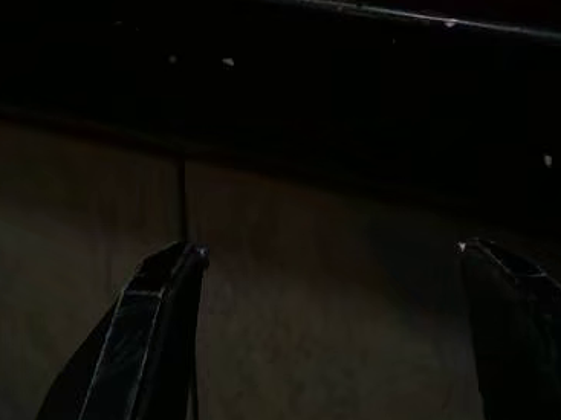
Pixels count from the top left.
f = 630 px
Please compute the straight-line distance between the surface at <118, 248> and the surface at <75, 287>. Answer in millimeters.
The surface at <75, 287> lies at a distance from the surface at <118, 248> of about 37 millimeters.

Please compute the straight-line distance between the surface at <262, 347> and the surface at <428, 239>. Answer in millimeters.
The surface at <428, 239> lies at a distance from the surface at <262, 347> of about 89 millimeters.

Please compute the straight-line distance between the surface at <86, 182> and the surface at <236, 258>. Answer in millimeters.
The surface at <236, 258> lies at a distance from the surface at <86, 182> of about 62 millimeters.

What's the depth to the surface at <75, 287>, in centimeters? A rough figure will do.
Along the camera's viewing axis, the surface at <75, 287> is 27 centimeters out.

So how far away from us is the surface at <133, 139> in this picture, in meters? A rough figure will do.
The camera is separated from the surface at <133, 139> by 0.21 meters.

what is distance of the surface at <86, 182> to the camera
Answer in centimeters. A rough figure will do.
From the lens, the surface at <86, 182> is about 23 centimeters away.

